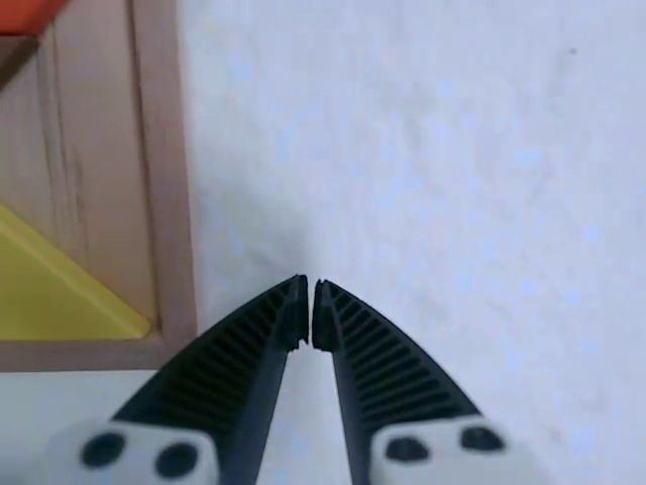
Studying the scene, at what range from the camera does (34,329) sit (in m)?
0.12

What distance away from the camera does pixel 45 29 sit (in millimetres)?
106

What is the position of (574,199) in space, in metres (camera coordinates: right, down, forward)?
(0.071, -0.013, 0.133)

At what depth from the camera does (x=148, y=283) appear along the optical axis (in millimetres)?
126

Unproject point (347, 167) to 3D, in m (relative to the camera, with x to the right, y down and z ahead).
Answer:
(0.005, -0.021, 0.126)

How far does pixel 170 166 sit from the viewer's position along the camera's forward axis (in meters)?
0.12

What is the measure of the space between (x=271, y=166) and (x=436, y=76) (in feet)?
0.17

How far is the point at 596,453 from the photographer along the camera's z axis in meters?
0.16

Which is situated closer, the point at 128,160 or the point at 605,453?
the point at 128,160

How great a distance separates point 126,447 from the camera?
73 mm

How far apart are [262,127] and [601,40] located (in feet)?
0.31

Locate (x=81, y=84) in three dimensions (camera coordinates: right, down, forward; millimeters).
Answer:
(-62, -40, 114)

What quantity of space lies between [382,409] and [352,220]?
0.06 metres

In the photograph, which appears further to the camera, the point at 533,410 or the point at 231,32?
the point at 533,410

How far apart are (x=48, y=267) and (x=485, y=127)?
0.402 feet

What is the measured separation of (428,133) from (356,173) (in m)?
0.02

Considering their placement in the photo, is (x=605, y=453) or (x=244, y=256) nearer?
(x=244, y=256)

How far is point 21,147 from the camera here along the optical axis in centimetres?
11.7

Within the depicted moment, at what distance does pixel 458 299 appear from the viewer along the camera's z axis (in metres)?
0.14

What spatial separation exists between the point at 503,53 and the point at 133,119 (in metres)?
0.10

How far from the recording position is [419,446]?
7.6 cm
